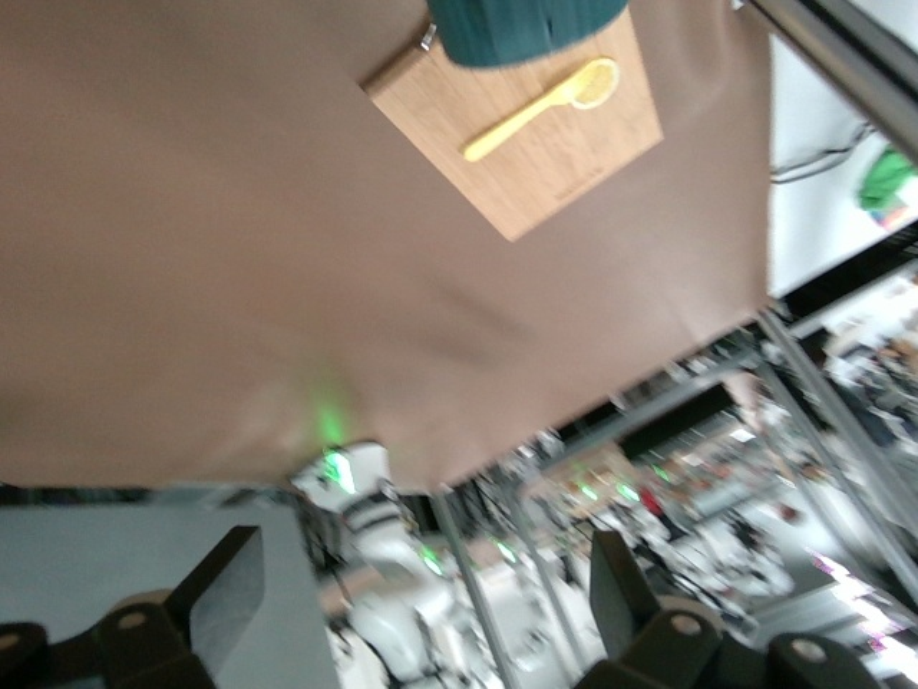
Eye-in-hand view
how much sideways and how much vertical for the gripper to target the cup at x=522, y=26
Use m.
0.033 m right / 0.180 m up.
If the hand keeps moving straight where it points, how far until the fingertips are level with the cup at x=522, y=26? Use m.
Roughly 0.060 m.
